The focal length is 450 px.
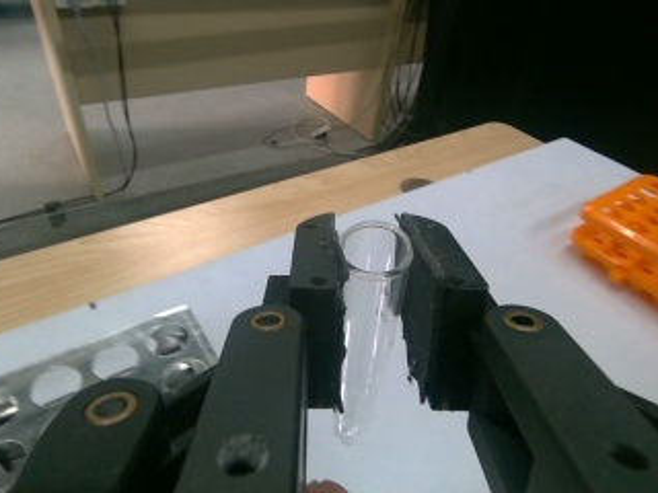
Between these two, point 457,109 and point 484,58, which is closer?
point 484,58

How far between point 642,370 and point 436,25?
1.311m

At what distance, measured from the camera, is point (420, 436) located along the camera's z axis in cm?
26.0

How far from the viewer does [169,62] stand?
4.575ft

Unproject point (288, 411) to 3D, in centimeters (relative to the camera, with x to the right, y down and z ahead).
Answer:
(-0.5, 2.1, 5.5)

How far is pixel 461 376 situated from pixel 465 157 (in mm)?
532

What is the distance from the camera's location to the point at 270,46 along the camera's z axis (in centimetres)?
154.6

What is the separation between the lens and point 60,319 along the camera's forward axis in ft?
0.972

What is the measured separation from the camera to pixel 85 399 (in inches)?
2.35

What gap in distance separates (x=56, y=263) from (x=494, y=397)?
382 mm

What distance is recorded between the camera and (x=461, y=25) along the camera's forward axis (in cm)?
133.1

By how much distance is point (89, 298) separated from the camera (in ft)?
1.109

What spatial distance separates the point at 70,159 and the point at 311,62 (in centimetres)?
100.4

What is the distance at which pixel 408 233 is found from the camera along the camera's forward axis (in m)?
0.103

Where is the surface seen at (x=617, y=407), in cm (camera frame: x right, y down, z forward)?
(3.5, 2.0, 5.5)

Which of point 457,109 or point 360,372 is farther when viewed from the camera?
point 457,109

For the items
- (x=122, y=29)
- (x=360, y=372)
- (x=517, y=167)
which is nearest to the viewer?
(x=360, y=372)
